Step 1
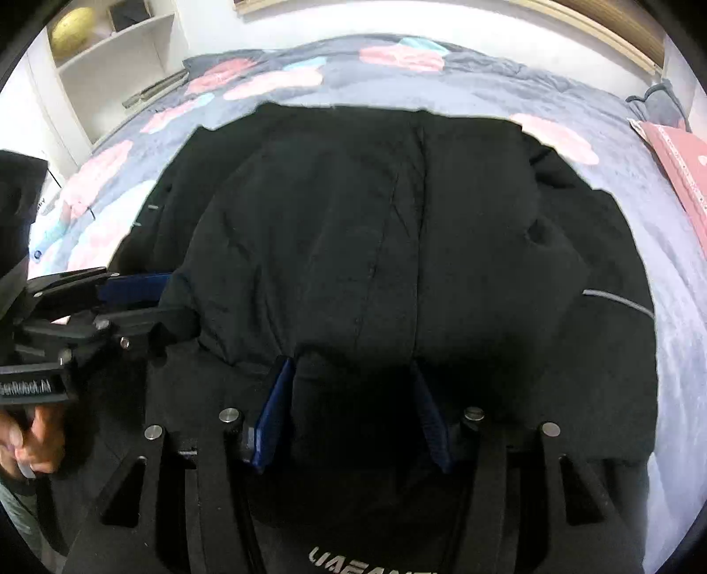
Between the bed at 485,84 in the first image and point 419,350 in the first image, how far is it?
549 millimetres
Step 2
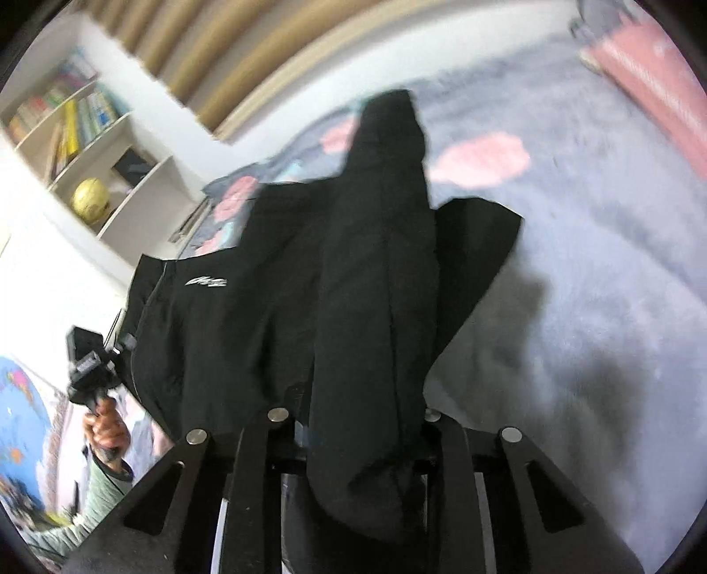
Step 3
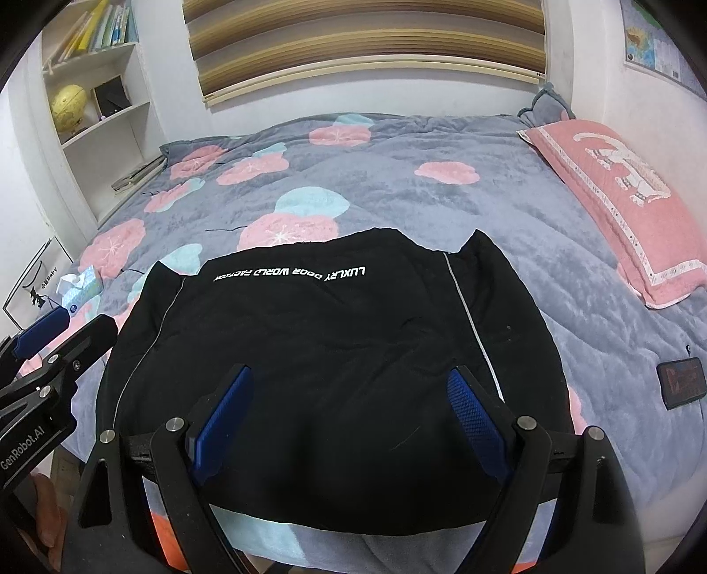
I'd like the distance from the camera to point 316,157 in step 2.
732 millimetres
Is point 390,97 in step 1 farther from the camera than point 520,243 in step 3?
No
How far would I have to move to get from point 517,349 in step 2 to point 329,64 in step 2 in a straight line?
923 millimetres
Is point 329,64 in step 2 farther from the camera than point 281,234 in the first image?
Yes
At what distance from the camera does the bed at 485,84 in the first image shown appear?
367 millimetres
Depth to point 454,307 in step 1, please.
111 millimetres
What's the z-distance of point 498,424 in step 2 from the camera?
163 millimetres
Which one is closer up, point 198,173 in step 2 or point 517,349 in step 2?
Point 517,349 in step 2
